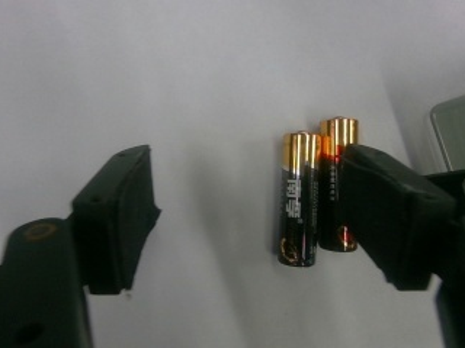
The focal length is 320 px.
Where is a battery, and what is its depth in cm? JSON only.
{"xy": [301, 141], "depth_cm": 11.6}
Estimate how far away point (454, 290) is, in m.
0.06
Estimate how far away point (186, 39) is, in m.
0.12
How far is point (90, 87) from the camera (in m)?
0.12
